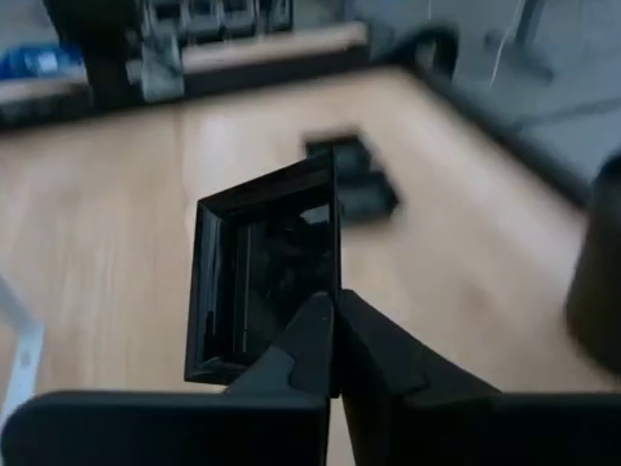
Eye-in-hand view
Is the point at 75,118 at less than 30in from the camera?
yes
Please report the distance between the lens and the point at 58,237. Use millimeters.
339mm
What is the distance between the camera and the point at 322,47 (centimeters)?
60.5cm
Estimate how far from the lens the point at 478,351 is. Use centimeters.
25.1cm
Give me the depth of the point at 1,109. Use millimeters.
461mm
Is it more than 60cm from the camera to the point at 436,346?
no
